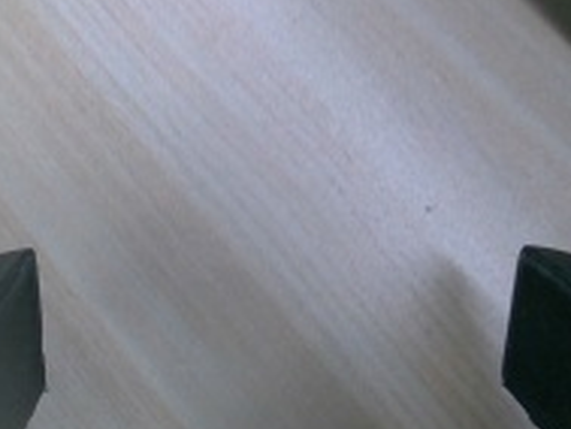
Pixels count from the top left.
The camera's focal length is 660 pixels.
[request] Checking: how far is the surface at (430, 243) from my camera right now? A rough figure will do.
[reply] 12 centimeters
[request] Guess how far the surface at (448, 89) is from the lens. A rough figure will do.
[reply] 13 centimeters
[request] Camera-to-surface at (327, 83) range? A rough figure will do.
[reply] 13 centimeters
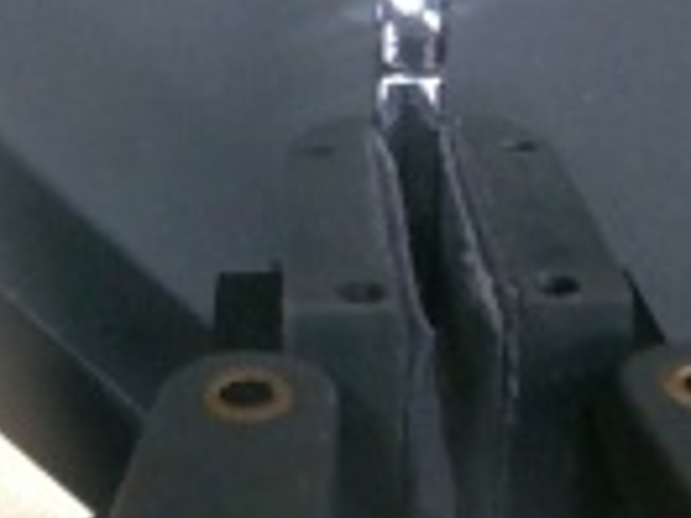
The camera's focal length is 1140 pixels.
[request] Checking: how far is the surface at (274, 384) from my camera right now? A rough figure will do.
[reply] 8 centimeters
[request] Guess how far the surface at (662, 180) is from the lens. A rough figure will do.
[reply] 16 centimeters
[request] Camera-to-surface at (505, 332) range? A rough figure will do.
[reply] 8 centimeters
